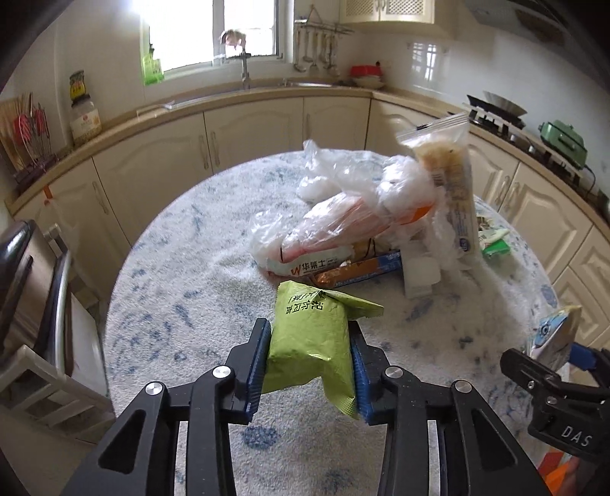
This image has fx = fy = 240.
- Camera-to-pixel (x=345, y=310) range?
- about 11.3 cm
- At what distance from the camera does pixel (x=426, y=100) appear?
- about 118.2 cm
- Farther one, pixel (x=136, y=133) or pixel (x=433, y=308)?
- pixel (x=136, y=133)
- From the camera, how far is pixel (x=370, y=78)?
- about 125.8 cm
